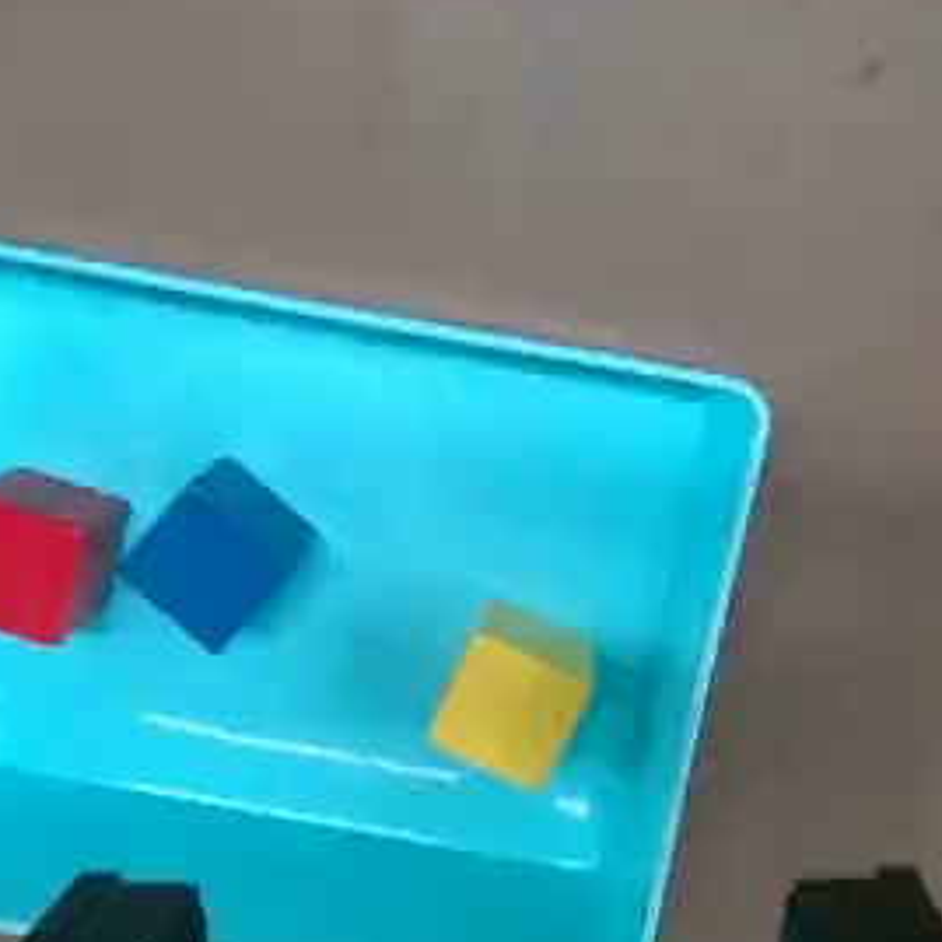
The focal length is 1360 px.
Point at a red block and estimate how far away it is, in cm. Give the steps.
Position in the image: (29, 565)
Edge pixels: (7, 633), (54, 479)
Span in the image = sqrt((54 - 7)^2 + (633 - 479)^2) = 161 px
True span: about 6.1 cm
Depth = focal length * true span / span in the image = 1360 * 6.1 / 161 = 51.5 cm
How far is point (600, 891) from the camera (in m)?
0.557
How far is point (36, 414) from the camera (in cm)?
53.4
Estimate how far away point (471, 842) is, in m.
0.571
